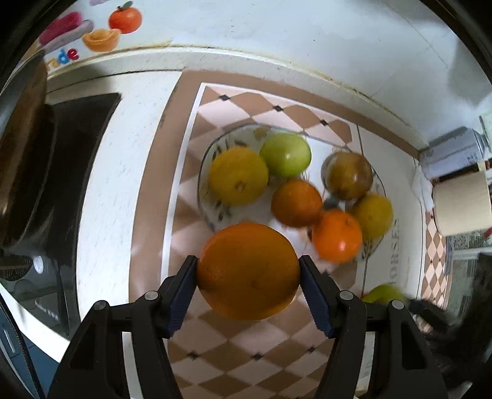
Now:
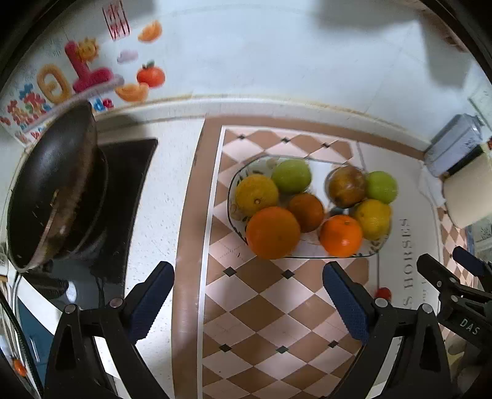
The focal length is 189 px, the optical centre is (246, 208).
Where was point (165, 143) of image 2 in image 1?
[129, 99]
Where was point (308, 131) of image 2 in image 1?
[305, 103]
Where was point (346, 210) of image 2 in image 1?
[342, 203]
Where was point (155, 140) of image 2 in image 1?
[118, 95]
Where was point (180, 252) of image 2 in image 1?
[136, 242]
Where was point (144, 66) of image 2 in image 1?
[119, 8]
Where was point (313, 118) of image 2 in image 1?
[313, 90]
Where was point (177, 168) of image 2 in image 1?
[139, 131]
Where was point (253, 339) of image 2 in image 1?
[224, 346]
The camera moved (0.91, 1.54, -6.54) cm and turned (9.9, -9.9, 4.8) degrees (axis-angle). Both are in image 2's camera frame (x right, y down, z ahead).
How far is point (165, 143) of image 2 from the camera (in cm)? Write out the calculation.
In image 1: (129, 99)
Lens distortion: too large to triangulate
Depth by eye ≈ 33.5 cm
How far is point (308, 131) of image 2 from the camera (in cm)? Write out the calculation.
In image 1: (305, 103)
Lens distortion: too large to triangulate
Depth by eye ≈ 34.5 cm
